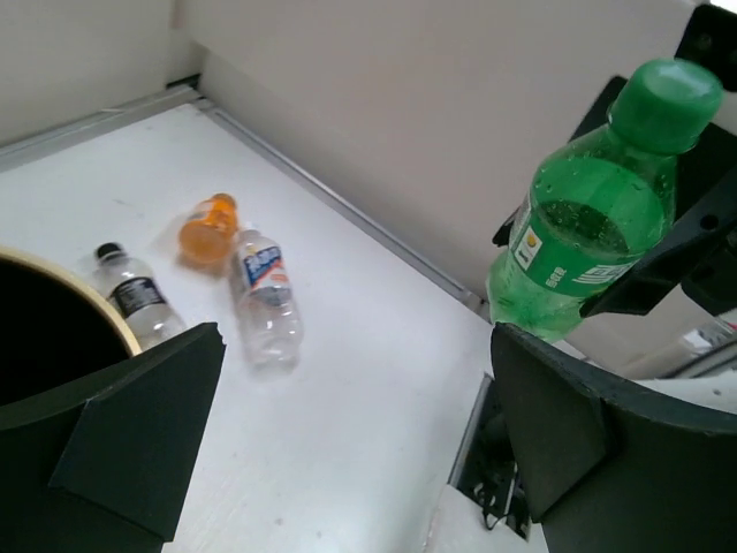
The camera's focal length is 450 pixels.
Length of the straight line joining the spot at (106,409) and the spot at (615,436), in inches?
3.6 in
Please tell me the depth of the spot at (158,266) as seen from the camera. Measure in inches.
23.0 in
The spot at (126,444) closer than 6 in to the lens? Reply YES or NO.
YES
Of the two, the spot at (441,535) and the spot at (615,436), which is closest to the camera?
the spot at (615,436)
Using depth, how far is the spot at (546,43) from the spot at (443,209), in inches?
11.8 in
